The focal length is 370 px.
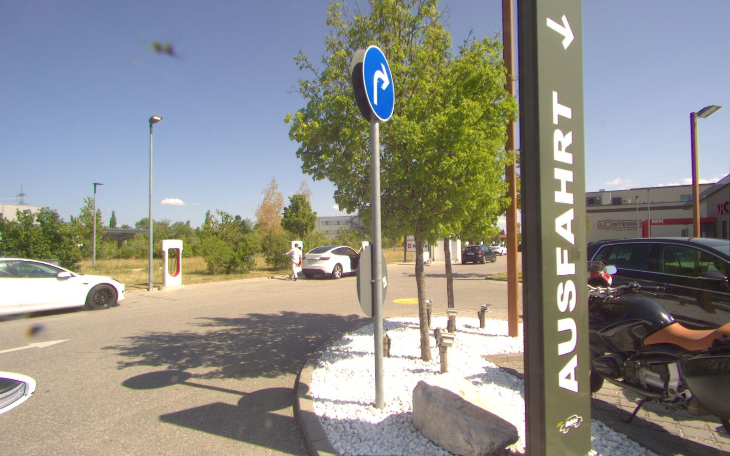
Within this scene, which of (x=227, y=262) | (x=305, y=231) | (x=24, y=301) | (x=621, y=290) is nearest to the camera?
(x=621, y=290)

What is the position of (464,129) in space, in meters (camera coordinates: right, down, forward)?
(0.91, -0.93, 3.43)

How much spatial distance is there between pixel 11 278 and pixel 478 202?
10.4 metres

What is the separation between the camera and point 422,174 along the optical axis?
354cm

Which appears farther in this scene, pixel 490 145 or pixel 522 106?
pixel 490 145

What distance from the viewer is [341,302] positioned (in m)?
10.1

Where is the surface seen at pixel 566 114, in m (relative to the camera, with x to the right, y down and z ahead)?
(1.19, -0.68, 2.20)

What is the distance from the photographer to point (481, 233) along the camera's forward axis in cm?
563

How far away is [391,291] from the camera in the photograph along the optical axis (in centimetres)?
1240

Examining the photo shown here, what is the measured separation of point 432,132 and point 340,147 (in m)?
1.24

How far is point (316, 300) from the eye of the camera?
34.5 feet

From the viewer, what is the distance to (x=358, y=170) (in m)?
4.65

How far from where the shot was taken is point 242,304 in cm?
1005

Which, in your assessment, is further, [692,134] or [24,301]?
[692,134]

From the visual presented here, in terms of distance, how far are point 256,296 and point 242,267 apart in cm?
864

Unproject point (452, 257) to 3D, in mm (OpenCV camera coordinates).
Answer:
(1430, 360, 6124)

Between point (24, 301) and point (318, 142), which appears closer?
point (318, 142)

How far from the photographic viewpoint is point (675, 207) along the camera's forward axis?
54.1 metres

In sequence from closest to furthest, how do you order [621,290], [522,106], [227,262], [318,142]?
[522,106], [621,290], [318,142], [227,262]

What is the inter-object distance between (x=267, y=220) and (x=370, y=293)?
98.5 feet

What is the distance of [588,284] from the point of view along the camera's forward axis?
223cm

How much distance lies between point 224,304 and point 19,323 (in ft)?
13.8

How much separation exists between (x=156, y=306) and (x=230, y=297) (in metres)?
2.27
